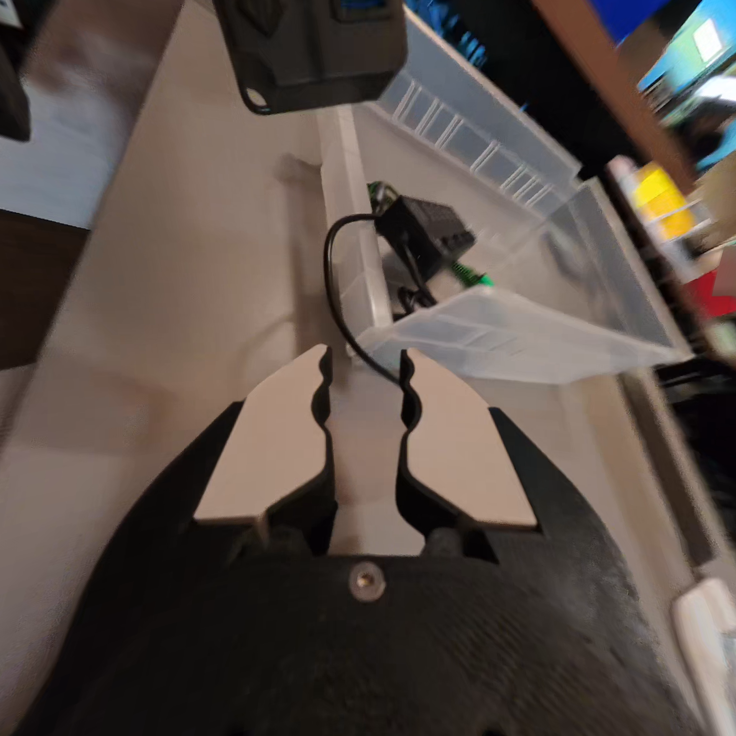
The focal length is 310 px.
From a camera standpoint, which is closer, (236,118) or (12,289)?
(12,289)

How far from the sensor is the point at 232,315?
0.546 feet

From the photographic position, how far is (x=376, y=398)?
0.198 metres

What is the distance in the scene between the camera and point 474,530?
63 mm

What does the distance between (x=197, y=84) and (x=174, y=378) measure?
0.219m

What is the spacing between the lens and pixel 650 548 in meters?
0.321

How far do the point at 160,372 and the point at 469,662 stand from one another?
5.83 inches

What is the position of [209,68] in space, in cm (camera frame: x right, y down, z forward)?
(-11.7, -22.1, 22.8)

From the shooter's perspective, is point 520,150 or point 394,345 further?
point 520,150

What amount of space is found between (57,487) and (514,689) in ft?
0.471

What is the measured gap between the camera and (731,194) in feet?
4.334

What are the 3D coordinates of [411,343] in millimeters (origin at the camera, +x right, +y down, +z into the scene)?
(23, -13, 166)

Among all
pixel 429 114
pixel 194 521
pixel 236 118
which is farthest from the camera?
pixel 429 114

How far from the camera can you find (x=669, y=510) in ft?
1.250

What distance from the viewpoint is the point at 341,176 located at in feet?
0.625

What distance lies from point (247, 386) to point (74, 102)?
361 millimetres

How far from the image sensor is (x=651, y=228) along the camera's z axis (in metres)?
1.510

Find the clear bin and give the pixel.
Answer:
[517, 342]
